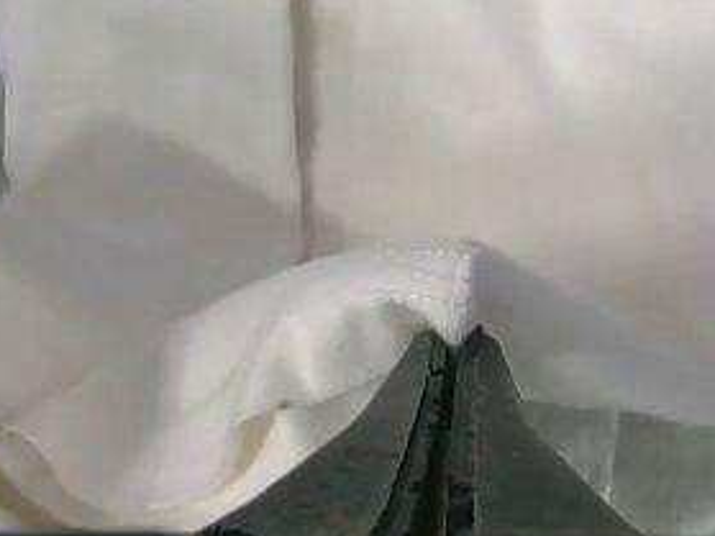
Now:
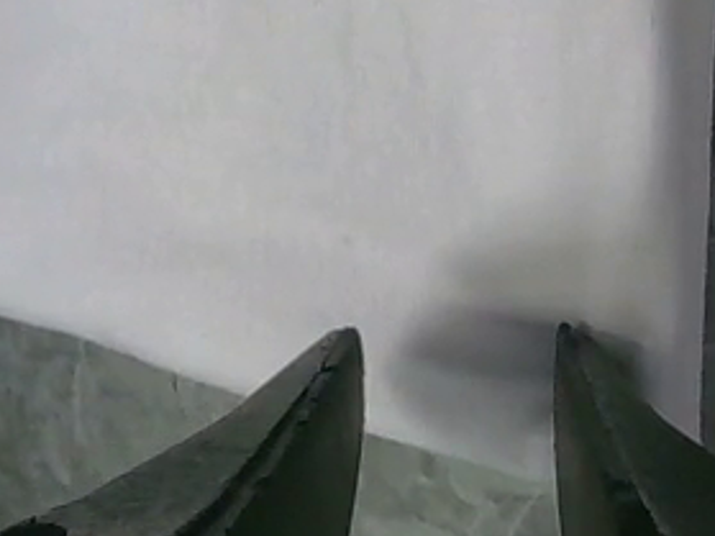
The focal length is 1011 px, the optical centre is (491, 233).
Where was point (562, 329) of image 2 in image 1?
moved
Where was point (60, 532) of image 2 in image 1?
on the gripper
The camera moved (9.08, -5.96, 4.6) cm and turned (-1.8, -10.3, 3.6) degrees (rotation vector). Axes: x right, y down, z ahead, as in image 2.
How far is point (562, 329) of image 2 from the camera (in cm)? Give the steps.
In image 1: it moved, so can't triangulate
Estimated depth: about 14.4 cm
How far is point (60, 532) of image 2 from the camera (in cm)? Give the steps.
In image 1: it moves with the camera, so can't triangulate
Estimated depth: about 7.7 cm
